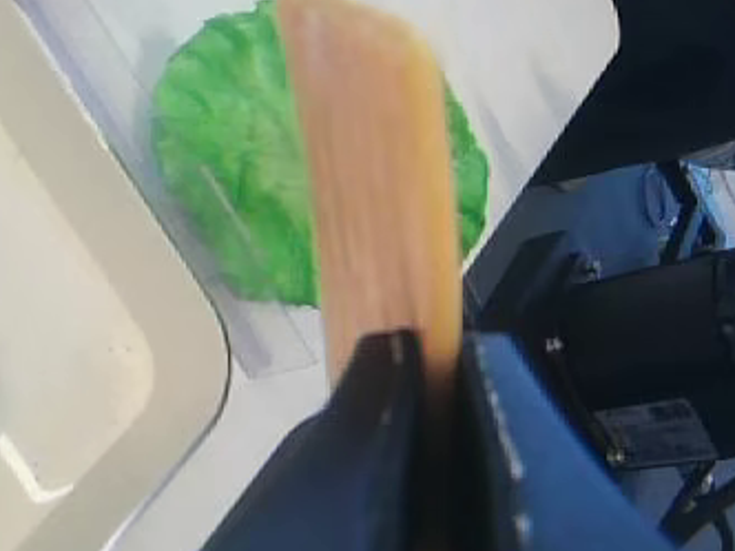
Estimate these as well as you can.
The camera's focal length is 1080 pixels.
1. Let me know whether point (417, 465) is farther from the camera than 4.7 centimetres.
yep
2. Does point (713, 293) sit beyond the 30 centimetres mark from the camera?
yep
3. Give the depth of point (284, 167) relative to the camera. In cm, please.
Estimated at 36.8 centimetres.
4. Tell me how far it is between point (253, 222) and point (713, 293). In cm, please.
It comes to 22.3 centimetres.
